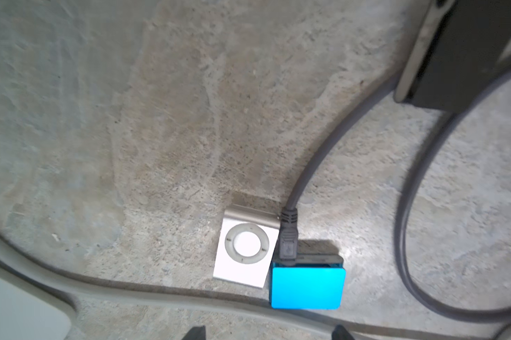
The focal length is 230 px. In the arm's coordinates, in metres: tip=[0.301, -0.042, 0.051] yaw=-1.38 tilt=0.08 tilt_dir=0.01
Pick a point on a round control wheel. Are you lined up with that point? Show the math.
Round control wheel: pixel (247, 240)
Going straight down, the gripper lands at: (267, 279)
Error right in the image ≈ -0.010 m
Error up in the image ≈ 0.022 m
Image right, in the arm's axes = (cos(yaw), sin(yaw)) = (cos(-1.38), sin(-1.38)) = (0.190, -0.982)
Image up, in the arm's axes = (-sin(yaw), cos(yaw)) = (0.982, 0.190)
Move = error right × image right + error up × image up = -0.010 × (0.190, -0.982) + 0.022 × (0.982, 0.190) = (0.020, 0.014) m
Goal = tip + move = (0.301, -0.042) + (0.020, 0.014) = (0.321, -0.028) m
Length of the move = √(0.020² + 0.014²) = 0.024 m
Lined up (within 0.02 m)? 0.024 ≥ 0.02, so no
